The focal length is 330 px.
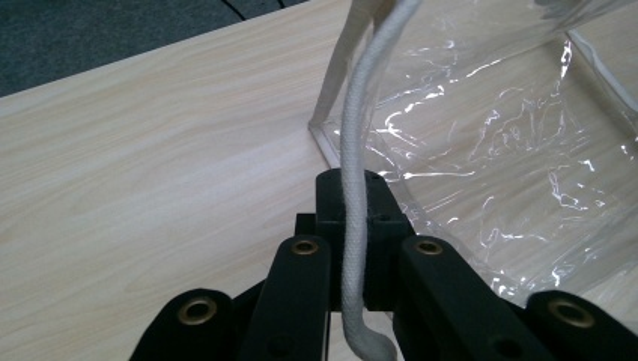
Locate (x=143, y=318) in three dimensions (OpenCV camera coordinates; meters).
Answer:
(-0.115, 0.092, 0.215)

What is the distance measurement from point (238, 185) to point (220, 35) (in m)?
0.142

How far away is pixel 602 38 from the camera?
12.18 inches

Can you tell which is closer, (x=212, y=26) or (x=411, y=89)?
(x=411, y=89)

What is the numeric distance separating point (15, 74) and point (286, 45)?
1119 mm

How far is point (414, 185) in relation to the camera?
0.254 metres

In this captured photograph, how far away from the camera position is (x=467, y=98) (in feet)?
0.919

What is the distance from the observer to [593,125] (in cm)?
27.9

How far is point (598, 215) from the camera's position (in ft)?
0.833

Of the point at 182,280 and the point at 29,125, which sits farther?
the point at 29,125

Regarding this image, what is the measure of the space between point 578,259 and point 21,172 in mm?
420

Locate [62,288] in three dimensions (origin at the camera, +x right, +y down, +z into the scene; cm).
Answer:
(-17.2, 7.3, 21.7)

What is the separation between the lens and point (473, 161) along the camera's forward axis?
26.3 cm

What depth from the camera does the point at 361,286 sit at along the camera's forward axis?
81mm

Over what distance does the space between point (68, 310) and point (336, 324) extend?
0.178 meters

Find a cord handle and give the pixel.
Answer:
[354, 187]

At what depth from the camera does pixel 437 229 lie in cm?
24.4

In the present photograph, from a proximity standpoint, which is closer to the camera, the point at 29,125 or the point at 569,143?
the point at 29,125
